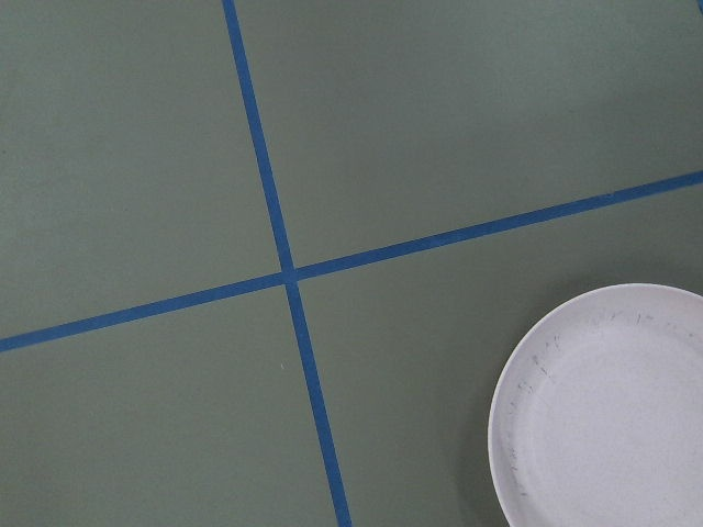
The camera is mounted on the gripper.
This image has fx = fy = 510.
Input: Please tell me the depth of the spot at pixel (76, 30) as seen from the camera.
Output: 0.448 m
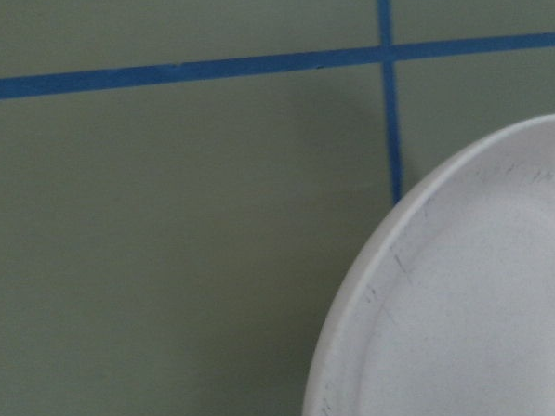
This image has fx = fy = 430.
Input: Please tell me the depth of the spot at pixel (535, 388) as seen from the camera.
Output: 0.222 m
